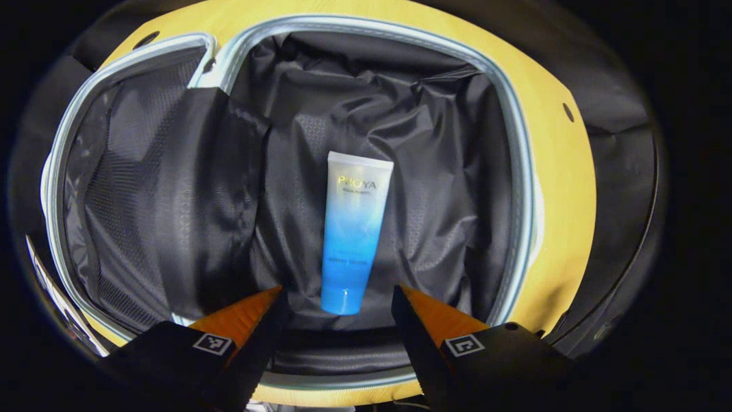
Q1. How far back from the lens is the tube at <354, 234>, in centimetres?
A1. around 14.4 centimetres

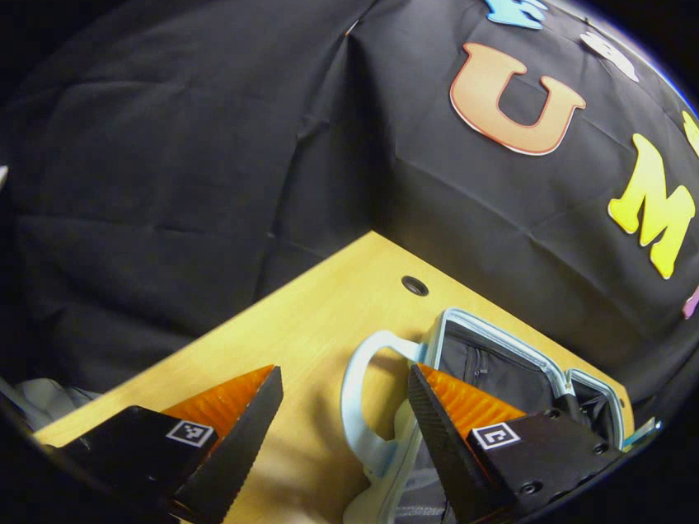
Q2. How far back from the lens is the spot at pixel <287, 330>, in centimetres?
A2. around 22.0 centimetres

